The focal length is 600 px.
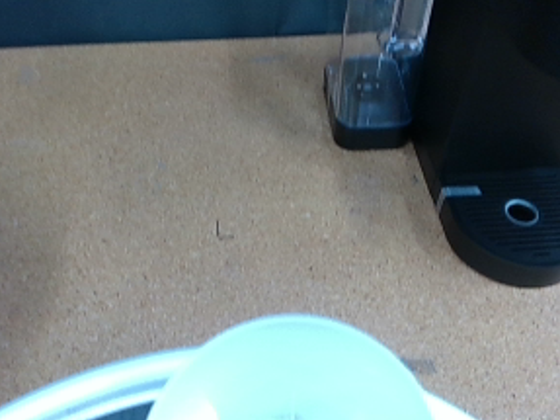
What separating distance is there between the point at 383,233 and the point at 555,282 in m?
0.143

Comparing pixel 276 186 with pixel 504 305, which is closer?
pixel 504 305

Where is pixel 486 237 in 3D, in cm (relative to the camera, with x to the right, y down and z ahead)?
(16.8, 2.2, 48.2)

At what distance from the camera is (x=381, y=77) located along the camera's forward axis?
53.7cm

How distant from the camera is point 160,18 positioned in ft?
2.309

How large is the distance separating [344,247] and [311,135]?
0.145m

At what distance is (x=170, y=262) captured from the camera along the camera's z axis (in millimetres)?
497

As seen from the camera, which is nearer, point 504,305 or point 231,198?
point 504,305

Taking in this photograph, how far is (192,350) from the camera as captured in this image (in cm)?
23.9

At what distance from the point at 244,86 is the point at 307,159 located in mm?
132

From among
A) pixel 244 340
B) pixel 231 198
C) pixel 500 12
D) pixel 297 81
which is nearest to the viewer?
pixel 244 340

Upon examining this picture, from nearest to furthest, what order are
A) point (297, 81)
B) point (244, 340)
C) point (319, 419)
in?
point (244, 340)
point (319, 419)
point (297, 81)

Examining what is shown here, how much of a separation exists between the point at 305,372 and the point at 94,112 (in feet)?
1.654

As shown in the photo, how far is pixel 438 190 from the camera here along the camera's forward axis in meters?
0.530

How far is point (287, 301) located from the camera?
1.553 feet

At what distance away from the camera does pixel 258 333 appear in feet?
0.544

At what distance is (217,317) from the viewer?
46.3cm

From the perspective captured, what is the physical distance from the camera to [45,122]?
2.010 feet

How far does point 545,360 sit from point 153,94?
0.455 metres

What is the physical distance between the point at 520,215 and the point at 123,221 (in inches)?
13.39

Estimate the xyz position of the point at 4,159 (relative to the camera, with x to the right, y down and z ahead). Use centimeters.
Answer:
(-26.0, -4.8, 57.6)

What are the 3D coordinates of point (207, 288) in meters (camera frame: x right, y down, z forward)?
(-0.058, 0.063, 0.481)
